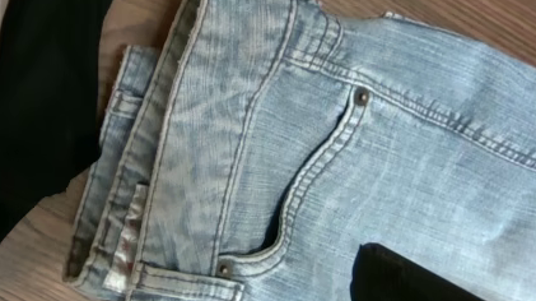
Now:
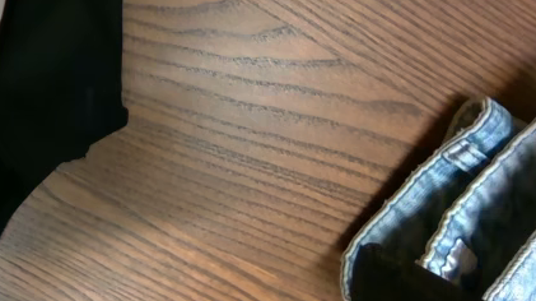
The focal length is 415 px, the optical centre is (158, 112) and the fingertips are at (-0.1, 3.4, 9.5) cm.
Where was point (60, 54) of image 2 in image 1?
[42, 99]
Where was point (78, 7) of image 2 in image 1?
[59, 58]
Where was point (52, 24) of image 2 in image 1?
[36, 74]
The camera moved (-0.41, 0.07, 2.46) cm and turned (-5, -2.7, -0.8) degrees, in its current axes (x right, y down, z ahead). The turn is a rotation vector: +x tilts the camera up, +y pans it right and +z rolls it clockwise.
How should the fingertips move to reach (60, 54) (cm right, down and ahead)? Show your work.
In image 1: (42, 99)
Lens distortion: small
Corrected for the turn = (42, 99) rotated by (5, 2.7, 0.8) degrees = (63, 61)
Disparity in y = 61 - 54 = 7 px, too small to triangulate
Estimated depth: about 18.7 cm
Right of the camera = (x - centre x) * depth / focal length = (60 - 158) * 18.7 / 415 = -4.4 cm
Down from the camera = (y - centre y) * depth / focal length = (54 - 112) * 18.7 / 415 = -2.6 cm
From the fingertips = (right, down, depth) - fingertips = (-4.4, -2.6, 18.7) - (-0.1, 3.4, 9.5) = (-4.3, -6.0, 9.2) cm
Between the fingers? no
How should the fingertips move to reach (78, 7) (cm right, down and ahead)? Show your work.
In image 1: (59, 58)
Lens distortion: small
Corrected for the turn = (59, 58) rotated by (5, 2.7, 0.8) degrees = (79, 20)
Disparity in y = 20 - 7 = 13 px
Pixels from centre = 20 - 112 = -92 px
Depth = (focal length * move down - pixels from centre * move ahead) / disparity = (415 * 0.07 - (-92) * 2.46) / 13 = (29.05 - (-226.32)) / 13 = 255.37 / 13 = 19.6 cm
Right of the camera = (x - centre x) * depth / focal length = (78 - 158) * 19.6 / 415 = -3.8 cm
Down from the camera = (y - centre y) * depth / focal length = (7 - 112) * 19.6 / 415 = -5.0 cm
From the fingertips = (right, down, depth) - fingertips = (-3.8, -5.0, 19.6) - (-0.1, 3.4, 9.5) = (-3.7, -8.4, 10.1) cm
Between the fingers? no
